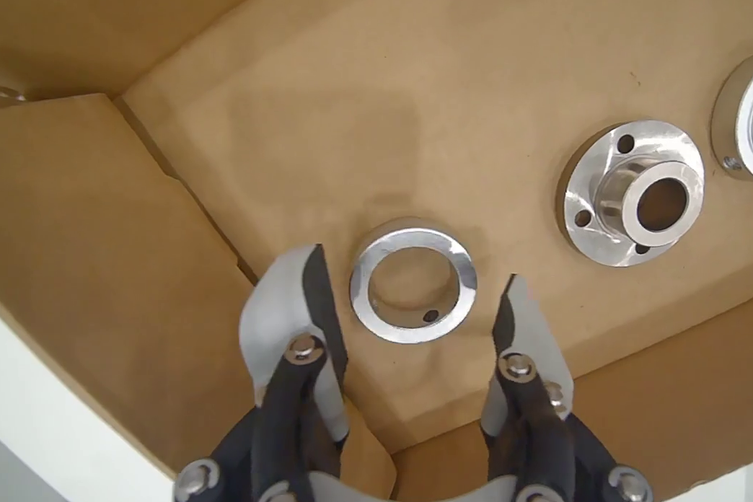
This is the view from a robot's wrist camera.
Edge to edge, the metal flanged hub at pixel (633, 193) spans 5.7 cm.
